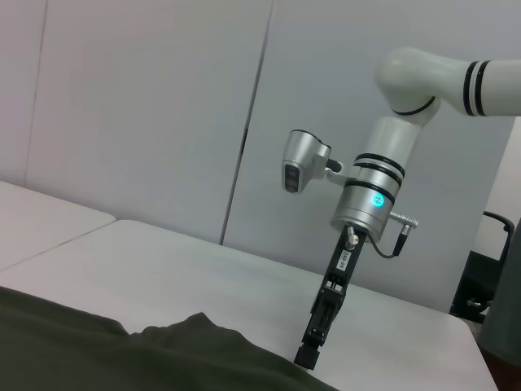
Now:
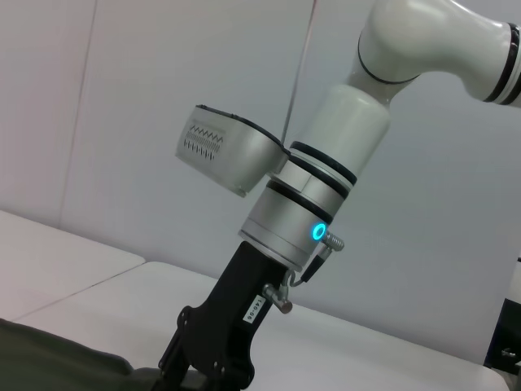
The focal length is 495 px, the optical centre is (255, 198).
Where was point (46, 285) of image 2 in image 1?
[13, 244]
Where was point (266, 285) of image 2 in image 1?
moved
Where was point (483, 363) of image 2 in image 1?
[449, 312]
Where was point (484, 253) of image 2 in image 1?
[452, 206]
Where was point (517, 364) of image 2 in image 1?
[481, 313]
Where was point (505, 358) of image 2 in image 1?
[471, 308]
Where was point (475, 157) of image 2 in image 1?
[446, 110]
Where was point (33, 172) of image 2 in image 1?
out of view
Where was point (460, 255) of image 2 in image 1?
[429, 208]
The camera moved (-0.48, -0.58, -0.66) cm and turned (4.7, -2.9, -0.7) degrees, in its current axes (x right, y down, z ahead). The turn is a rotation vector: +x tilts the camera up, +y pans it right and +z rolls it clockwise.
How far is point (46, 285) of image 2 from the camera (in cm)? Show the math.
In image 1: (13, 244)
Lens distortion: small
Without the rotation = (13, 244) rotated by (-4.7, 2.9, 0.7) degrees = (40, 281)
Parallax in x = 40 - 46 = -6 px, too small to triangulate
Depth by eye ~ 67.5 cm
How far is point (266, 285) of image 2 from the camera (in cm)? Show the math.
In image 1: it moved, so can't triangulate
Depth by eye ~ 40.0 cm
